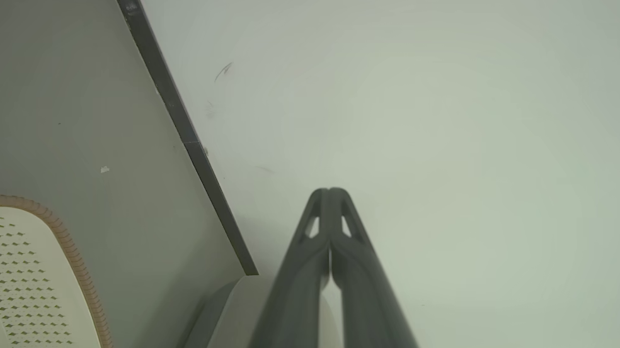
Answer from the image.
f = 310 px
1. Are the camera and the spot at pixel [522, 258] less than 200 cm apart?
Yep
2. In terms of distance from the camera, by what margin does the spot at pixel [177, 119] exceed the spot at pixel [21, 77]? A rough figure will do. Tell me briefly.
Roughly 32 cm.
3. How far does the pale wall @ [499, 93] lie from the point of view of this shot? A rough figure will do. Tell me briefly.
Close to 59 cm.
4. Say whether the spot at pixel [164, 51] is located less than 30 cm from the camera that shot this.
Nope
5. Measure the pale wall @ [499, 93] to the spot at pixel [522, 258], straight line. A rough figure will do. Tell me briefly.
About 52 cm.
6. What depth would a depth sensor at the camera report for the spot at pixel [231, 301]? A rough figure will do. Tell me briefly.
Looks like 74 cm.
